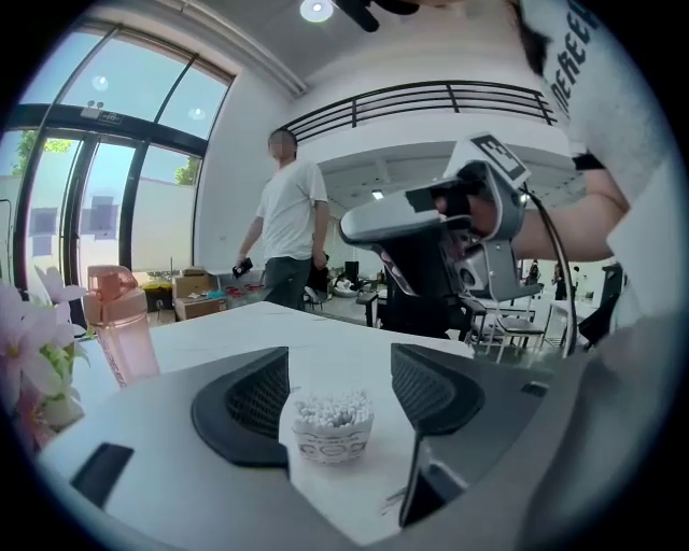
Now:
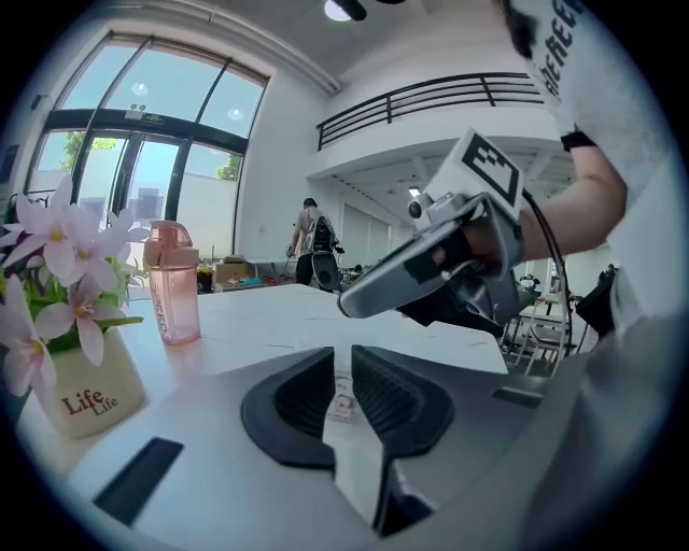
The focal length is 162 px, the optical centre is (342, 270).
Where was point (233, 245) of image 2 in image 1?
[192, 256]
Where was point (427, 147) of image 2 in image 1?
[391, 152]
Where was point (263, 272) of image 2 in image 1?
[226, 284]
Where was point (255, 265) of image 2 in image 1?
[217, 276]
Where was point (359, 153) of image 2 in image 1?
[322, 156]
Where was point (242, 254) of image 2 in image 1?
[203, 265]
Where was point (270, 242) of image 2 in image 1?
[232, 251]
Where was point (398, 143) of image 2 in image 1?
[362, 147]
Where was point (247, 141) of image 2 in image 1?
[206, 143]
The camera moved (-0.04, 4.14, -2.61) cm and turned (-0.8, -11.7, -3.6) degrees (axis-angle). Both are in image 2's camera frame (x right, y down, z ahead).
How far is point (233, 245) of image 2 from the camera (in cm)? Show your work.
Match in image 1: (192, 256)
Lens distortion: too large to triangulate
Estimated depth ≈ 217.5 cm
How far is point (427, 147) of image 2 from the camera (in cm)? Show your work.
Match in image 1: (391, 152)
Lens distortion: too large to triangulate
Estimated depth ≈ 155.4 cm
